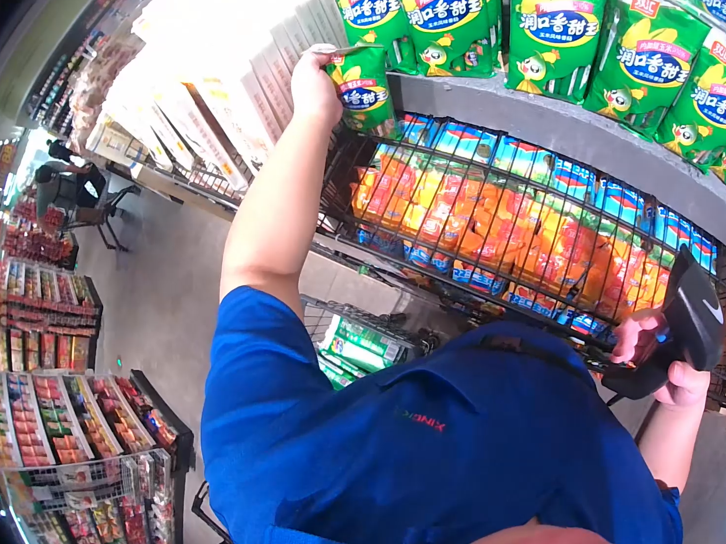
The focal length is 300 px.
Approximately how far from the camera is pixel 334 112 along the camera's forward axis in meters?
0.334

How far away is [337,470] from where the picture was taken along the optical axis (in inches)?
6.10

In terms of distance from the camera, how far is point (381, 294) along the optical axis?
4.794ft

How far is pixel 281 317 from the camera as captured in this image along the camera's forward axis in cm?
25.4

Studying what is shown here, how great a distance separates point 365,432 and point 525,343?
24.9 cm

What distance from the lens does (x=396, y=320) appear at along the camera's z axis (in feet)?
4.232

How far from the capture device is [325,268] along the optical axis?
154.8 centimetres

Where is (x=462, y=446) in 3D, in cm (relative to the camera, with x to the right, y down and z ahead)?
(6.8, 12.5, 18.1)

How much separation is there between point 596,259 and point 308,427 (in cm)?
47.6

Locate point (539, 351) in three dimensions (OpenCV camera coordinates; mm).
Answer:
(214, 97, 313)

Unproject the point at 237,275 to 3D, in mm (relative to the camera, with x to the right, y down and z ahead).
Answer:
(-130, 3, 294)

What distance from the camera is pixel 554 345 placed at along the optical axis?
1.045 ft

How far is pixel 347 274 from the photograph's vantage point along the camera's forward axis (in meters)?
1.546

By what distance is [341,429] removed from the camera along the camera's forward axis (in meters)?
0.186

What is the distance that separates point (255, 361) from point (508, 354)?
270 millimetres
